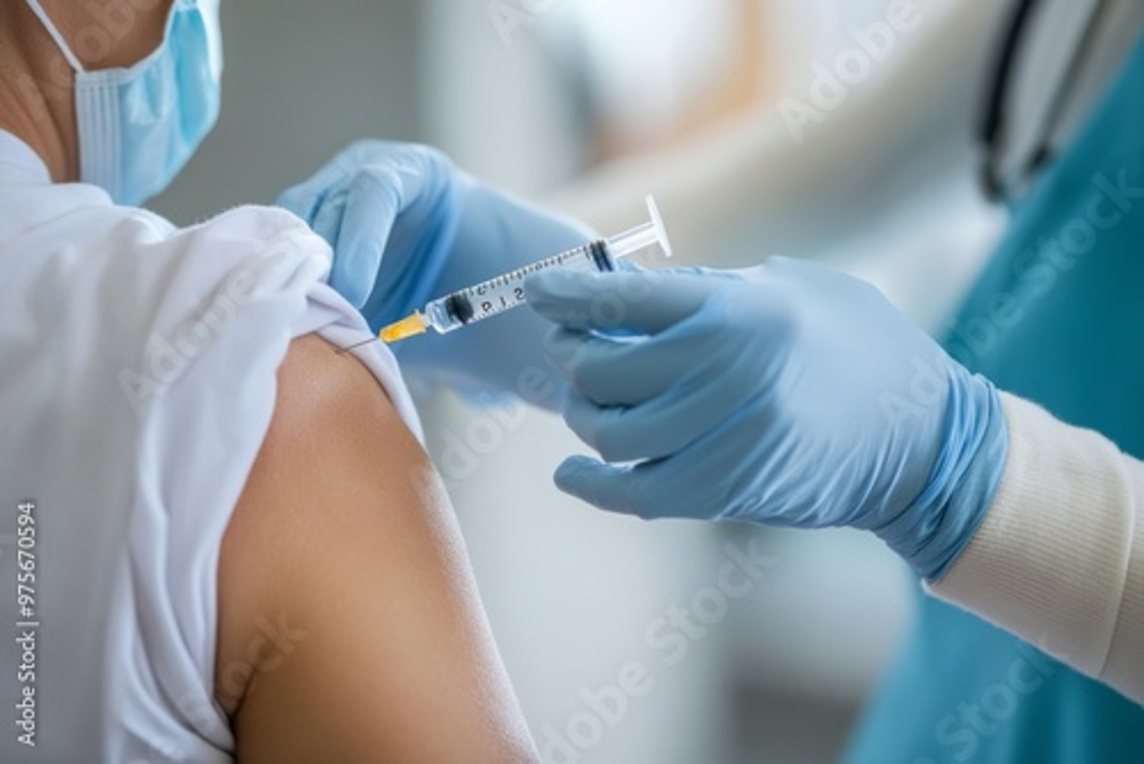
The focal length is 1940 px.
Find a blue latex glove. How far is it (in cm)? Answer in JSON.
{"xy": [769, 406], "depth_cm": 59.2}
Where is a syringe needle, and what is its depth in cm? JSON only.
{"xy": [396, 330], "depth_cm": 63.9}
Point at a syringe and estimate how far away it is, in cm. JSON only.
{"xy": [513, 282], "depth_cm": 66.1}
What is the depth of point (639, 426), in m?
0.603
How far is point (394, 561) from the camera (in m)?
0.579
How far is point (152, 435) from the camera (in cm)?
54.7
